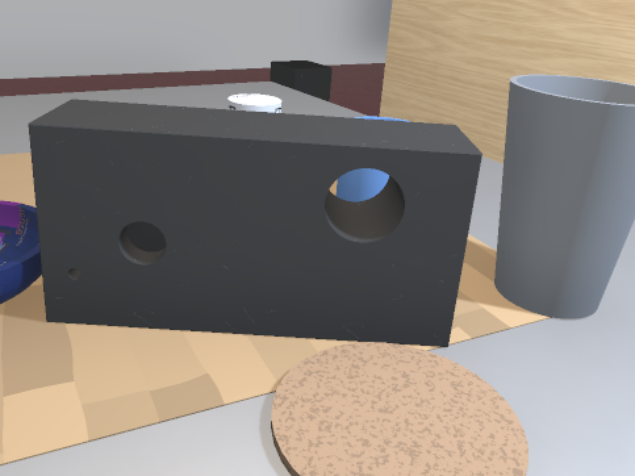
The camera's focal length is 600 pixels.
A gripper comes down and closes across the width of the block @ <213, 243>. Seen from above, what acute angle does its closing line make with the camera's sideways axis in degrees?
87
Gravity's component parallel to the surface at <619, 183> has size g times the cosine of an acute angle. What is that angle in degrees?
6
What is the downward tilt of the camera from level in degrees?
25
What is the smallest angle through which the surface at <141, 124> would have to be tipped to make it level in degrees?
1
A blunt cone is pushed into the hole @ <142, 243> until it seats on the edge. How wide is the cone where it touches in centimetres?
2
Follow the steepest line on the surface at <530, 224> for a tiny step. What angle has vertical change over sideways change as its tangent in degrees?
84
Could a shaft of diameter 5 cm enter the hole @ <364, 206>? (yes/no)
no
